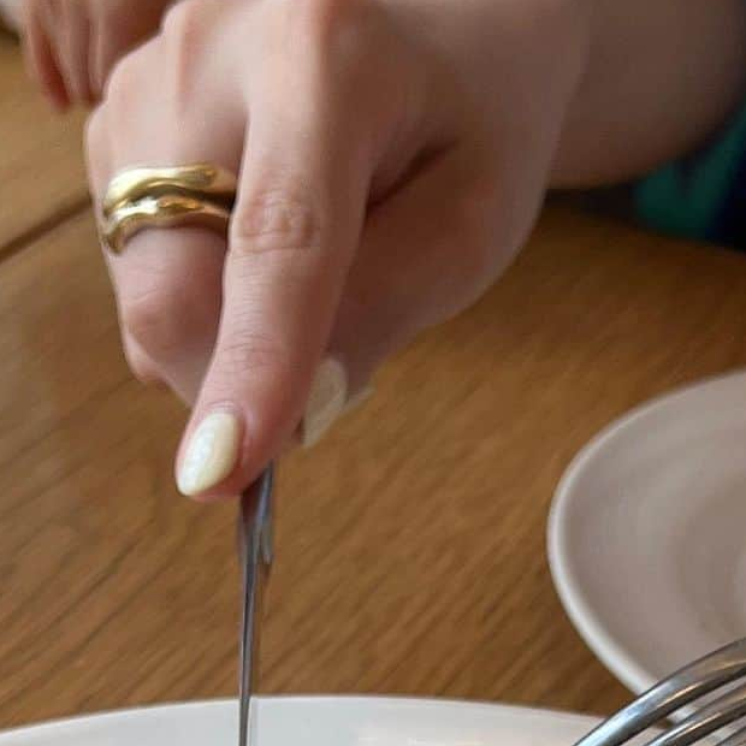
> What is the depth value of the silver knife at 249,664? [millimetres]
It's 381 millimetres away.
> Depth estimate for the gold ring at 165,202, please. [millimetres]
That's 452 millimetres.
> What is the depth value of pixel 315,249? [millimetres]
Approximately 430 millimetres.
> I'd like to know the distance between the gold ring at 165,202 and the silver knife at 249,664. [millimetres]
Close to 99 millimetres.
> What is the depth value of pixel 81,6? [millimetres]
Looks like 590 millimetres.
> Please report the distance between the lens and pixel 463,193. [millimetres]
It's roughly 481 millimetres from the lens.
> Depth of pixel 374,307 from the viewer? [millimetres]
That's 474 millimetres.
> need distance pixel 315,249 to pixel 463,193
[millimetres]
59 millimetres or so.
